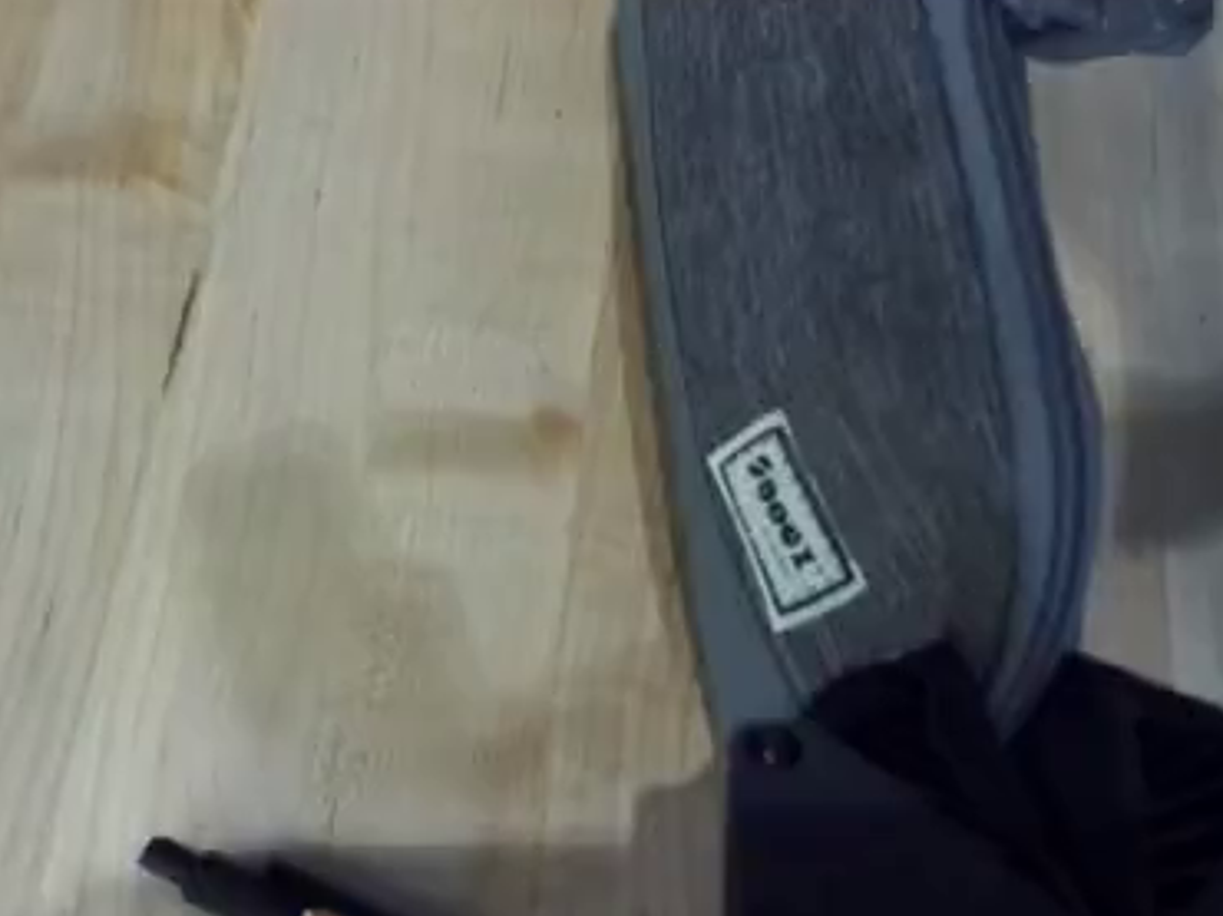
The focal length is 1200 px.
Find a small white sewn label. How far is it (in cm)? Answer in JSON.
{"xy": [811, 577], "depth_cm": 22.1}
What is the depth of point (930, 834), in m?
0.142
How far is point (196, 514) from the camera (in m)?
0.252
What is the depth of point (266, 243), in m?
0.274
